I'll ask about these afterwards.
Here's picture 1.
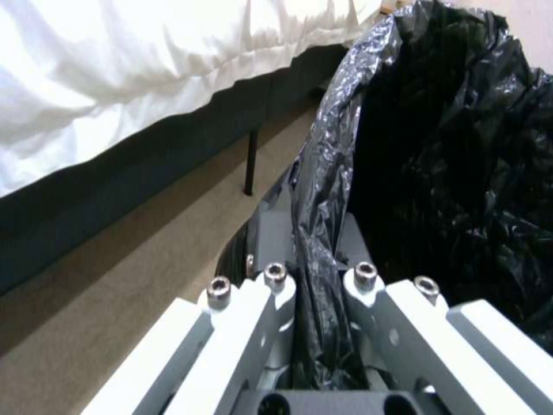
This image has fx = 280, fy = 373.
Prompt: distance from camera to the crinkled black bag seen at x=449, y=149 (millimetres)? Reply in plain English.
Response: Maybe 186mm.

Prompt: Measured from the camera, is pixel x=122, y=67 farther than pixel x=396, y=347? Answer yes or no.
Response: Yes.

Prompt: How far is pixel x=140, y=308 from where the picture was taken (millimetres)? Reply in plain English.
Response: 547mm.

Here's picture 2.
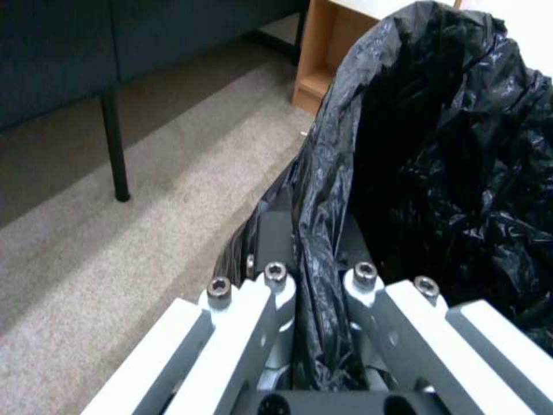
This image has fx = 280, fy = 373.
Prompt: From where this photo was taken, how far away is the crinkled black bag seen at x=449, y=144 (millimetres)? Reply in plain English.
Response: Depth: 185mm.

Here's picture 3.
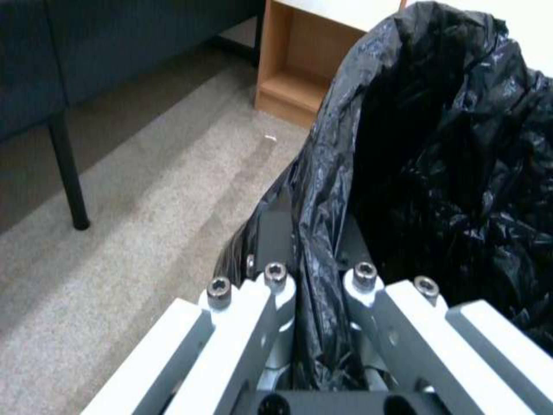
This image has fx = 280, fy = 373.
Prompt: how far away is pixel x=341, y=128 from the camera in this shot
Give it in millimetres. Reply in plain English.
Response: Around 117mm.

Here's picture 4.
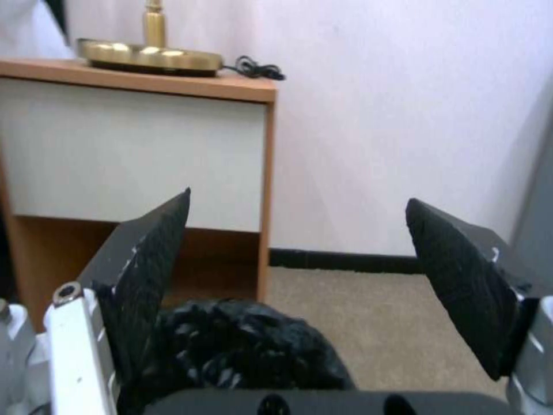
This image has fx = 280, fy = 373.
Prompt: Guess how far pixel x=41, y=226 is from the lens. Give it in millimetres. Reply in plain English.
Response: It's 452mm away.

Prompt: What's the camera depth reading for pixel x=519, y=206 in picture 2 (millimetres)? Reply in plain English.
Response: The camera is 184mm from pixel x=519, y=206 in picture 2.

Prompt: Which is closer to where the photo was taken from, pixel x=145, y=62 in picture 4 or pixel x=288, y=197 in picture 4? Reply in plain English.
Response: Pixel x=145, y=62 in picture 4, by the look of it.

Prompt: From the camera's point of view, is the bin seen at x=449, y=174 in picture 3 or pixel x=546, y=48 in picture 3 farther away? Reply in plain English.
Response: Farther: pixel x=546, y=48 in picture 3

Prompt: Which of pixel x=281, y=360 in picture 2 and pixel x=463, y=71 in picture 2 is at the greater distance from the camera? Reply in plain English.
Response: Pixel x=463, y=71 in picture 2 is the more distant one.

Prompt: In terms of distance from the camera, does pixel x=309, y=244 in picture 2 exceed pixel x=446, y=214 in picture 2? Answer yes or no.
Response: No.

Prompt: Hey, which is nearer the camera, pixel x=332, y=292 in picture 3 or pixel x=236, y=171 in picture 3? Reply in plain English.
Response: Should be pixel x=332, y=292 in picture 3.

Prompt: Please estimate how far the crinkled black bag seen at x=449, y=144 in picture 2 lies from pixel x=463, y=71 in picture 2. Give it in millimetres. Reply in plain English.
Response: The distance is about 35mm.

